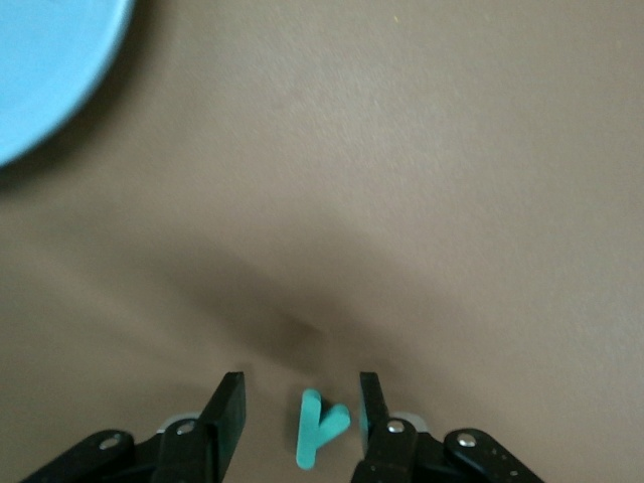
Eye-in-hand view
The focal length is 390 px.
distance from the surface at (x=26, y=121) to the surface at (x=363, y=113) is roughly 0.132m
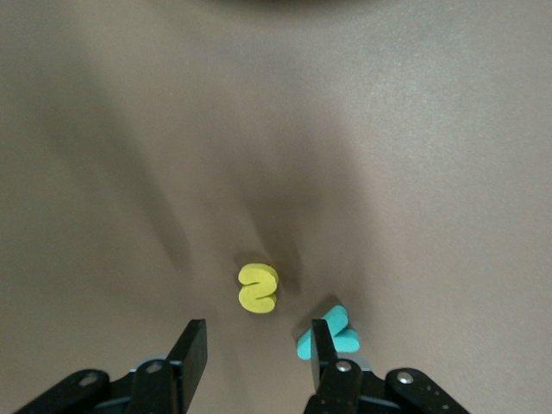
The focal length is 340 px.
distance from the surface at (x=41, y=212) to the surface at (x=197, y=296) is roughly 0.097m
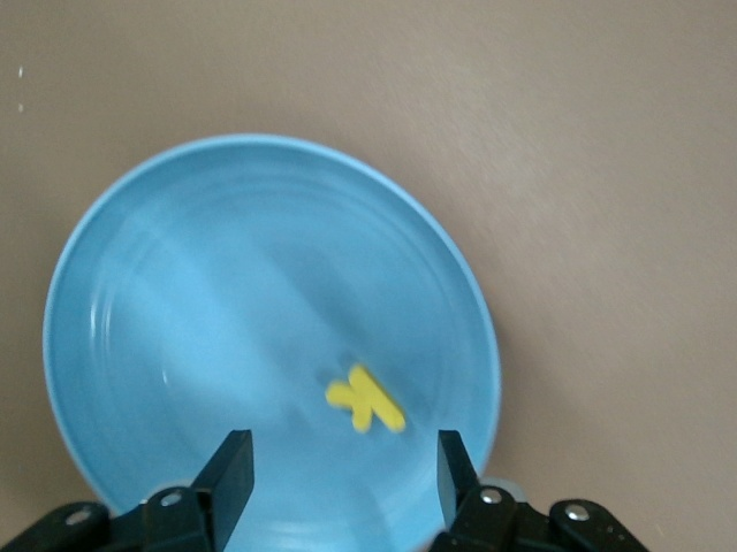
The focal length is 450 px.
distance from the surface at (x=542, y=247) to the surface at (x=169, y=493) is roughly 0.161m
